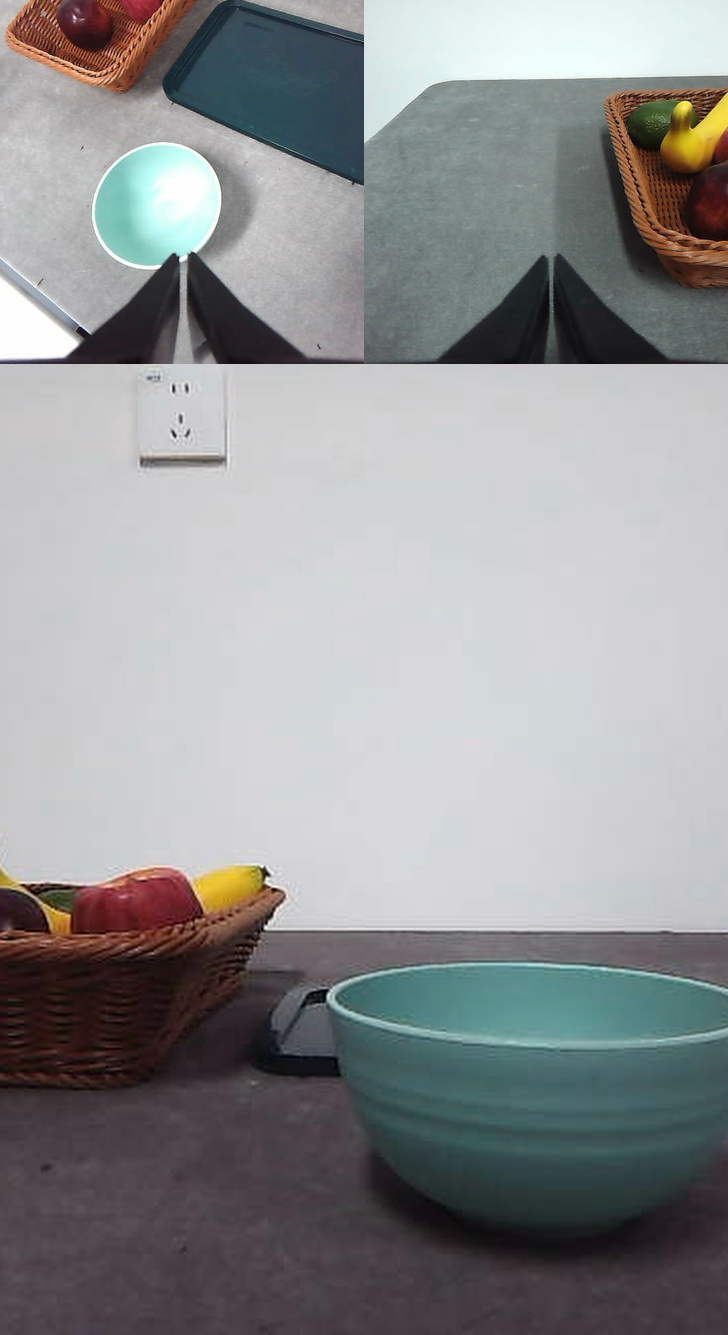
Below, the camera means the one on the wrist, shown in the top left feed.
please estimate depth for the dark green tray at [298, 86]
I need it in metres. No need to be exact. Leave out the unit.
0.38
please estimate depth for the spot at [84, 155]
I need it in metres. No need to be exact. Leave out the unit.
0.42
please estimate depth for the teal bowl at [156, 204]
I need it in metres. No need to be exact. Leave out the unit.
0.37
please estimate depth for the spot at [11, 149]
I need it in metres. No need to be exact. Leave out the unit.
0.44
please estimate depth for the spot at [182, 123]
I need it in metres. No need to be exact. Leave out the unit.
0.40
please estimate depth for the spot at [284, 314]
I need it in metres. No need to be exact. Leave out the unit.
0.30
